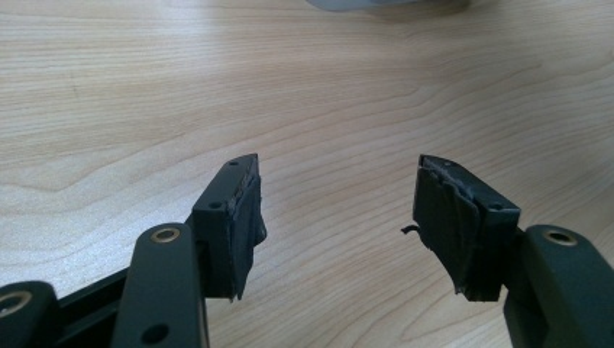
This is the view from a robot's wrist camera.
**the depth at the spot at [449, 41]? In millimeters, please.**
263 millimeters

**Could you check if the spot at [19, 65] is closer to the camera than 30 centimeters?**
yep

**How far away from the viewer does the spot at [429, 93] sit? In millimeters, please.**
227 millimeters

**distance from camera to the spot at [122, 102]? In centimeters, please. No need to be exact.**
16 centimeters

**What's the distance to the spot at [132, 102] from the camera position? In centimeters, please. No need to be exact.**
16 centimeters

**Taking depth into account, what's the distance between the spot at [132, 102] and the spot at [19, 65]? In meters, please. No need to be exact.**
0.05 meters

